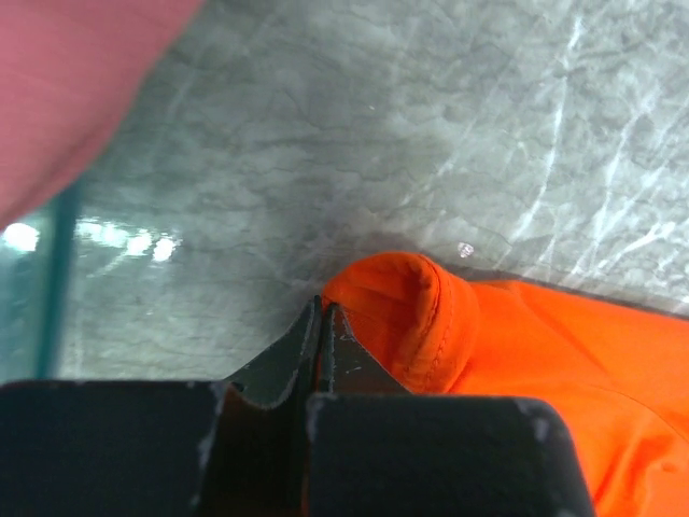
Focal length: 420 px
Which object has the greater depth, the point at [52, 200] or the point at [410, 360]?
the point at [410, 360]

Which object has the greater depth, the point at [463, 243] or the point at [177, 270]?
the point at [463, 243]

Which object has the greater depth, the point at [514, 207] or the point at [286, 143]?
the point at [514, 207]

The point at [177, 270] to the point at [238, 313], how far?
1.1 inches

